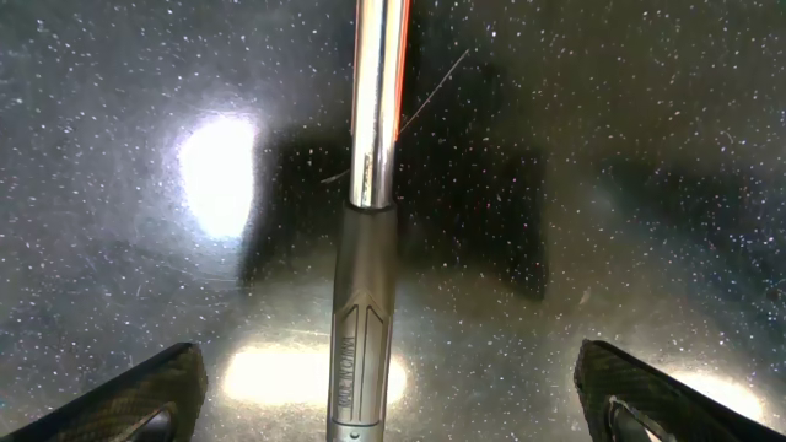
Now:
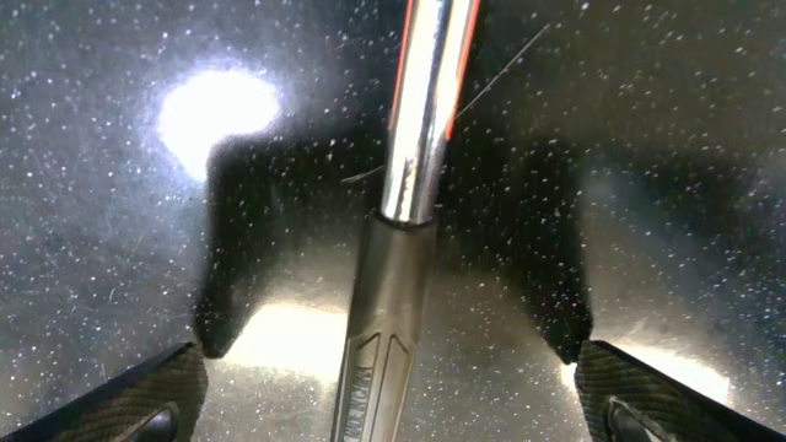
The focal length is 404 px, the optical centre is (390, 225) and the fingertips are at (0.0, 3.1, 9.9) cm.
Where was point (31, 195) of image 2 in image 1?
[76, 209]
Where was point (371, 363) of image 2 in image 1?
[353, 333]
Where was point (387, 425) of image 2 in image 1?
[374, 393]
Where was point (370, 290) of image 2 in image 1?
[346, 269]
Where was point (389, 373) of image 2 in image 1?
[370, 342]
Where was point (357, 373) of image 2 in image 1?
[343, 344]
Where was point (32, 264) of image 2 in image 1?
[75, 268]
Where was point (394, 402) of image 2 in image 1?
[378, 370]
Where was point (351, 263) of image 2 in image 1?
[334, 250]
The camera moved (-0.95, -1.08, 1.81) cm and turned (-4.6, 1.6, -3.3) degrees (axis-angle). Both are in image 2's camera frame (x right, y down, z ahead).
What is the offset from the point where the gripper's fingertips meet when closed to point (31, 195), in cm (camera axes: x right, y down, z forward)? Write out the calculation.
Same point in image 1: (76, 209)
Lens distortion: small
Without the rotation = (76, 209) rotated by (4.6, -1.6, 3.3) degrees = (57, 157)
Parallax in y = 157 - 195 = -38 px
Pixels from centre = 157 - 225 = -68 px
Depth = (focal length * move down - pixels from centre * move ahead) / parallax = (404 * (-1.08) - (-68) * 1.81) / (-38) = (-436.32 - (-123.08)) / (-38) = -313.24 / (-38) = 8.2 cm
Right of the camera = (x - centre x) * depth / focal length = (31 - 390) * 8.2 / 404 = -7.3 cm
Down from the camera = (y - centre y) * depth / focal length = (195 - 225) * 8.2 / 404 = -0.6 cm
Offset = (right, down, depth) - fingertips = (-7.3, -0.6, 8.2) - (0.0, 3.1, 9.9) = (-7.3, -3.7, -1.7) cm
Would the fingertips close on that exact spot? no
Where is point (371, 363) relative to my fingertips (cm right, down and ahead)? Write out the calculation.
Same point in image 1: (353, 333)
Lens distortion: small
Without the rotation = (353, 333) rotated by (4.6, -1.6, 3.3) degrees = (337, 297)
Parallax in y = 297 - 363 = -66 px
Pixels from centre = 297 - 225 = 72 px
Depth = (focal length * move down - pixels from centre * move ahead) / parallax = (404 * (-1.08) - 72 * 1.81) / (-66) = (-436.32 - 130.32) / (-66) = -566.64 / (-66) = 8.6 cm
Right of the camera = (x - centre x) * depth / focal length = (371 - 390) * 8.6 / 404 = -0.4 cm
Down from the camera = (y - centre y) * depth / focal length = (363 - 225) * 8.6 / 404 = 2.9 cm
Offset = (right, down, depth) - fingertips = (-0.4, 2.9, 8.6) - (0.0, 3.1, 9.9) = (-0.4, -0.2, -1.3) cm
Would the fingertips close on that exact spot? yes
